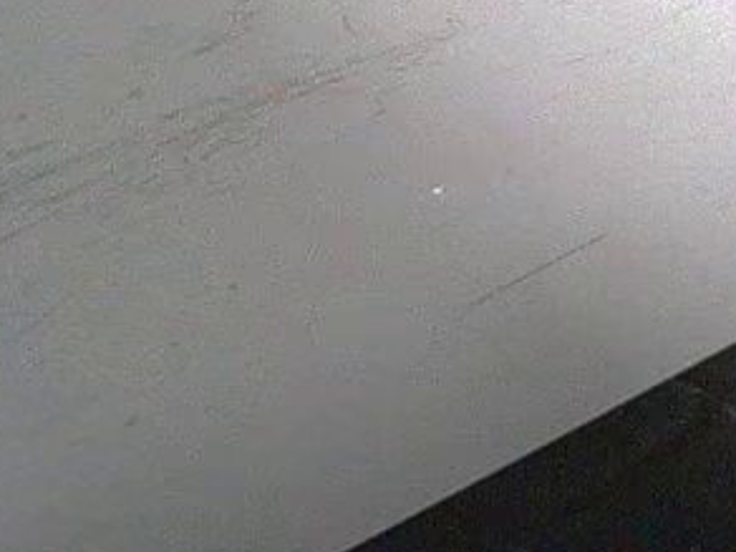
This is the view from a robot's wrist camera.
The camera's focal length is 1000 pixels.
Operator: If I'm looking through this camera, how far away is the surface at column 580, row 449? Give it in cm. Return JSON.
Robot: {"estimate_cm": 41.3}
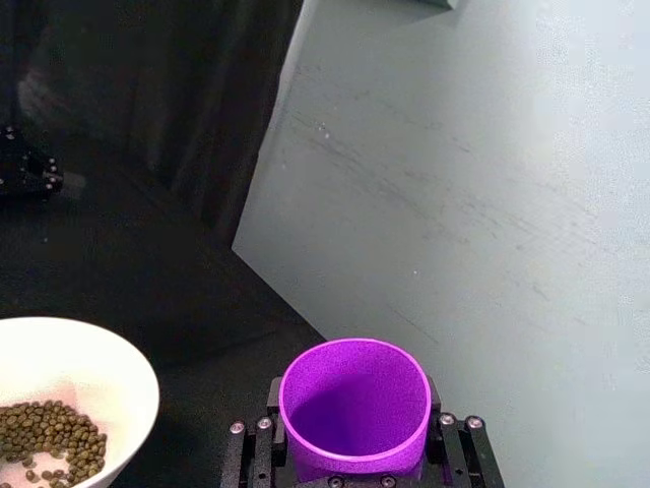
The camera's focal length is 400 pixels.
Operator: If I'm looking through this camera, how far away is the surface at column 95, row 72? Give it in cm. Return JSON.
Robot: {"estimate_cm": 71.1}
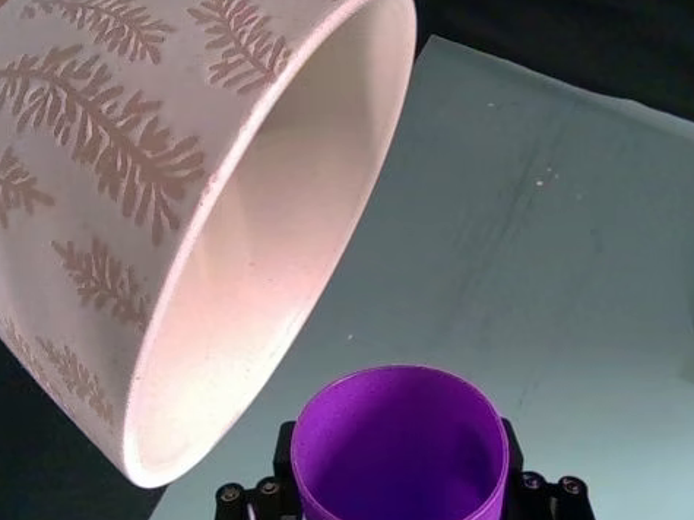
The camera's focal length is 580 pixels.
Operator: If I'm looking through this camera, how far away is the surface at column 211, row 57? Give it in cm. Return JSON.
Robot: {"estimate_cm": 8.9}
